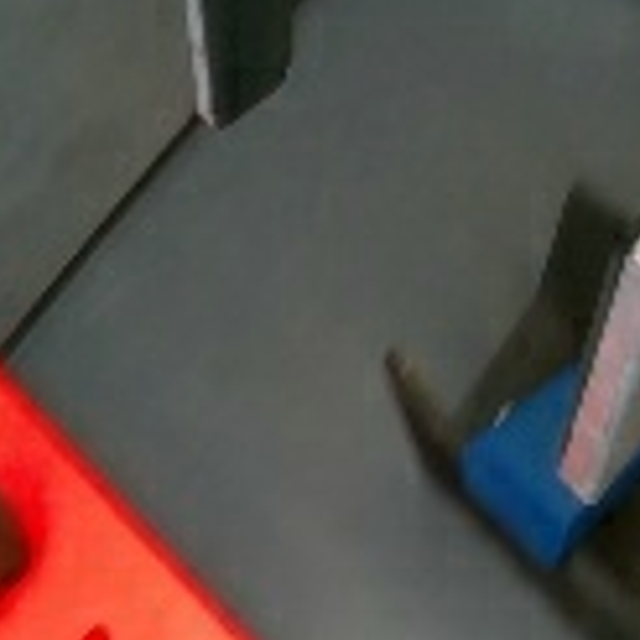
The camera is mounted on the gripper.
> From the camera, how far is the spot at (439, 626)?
The distance from the camera to the spot at (439, 626) is 31.6 cm.
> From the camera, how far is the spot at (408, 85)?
The distance from the camera to the spot at (408, 85) is 43.2 cm.
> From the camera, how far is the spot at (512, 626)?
The distance from the camera to the spot at (512, 626) is 30.8 cm.
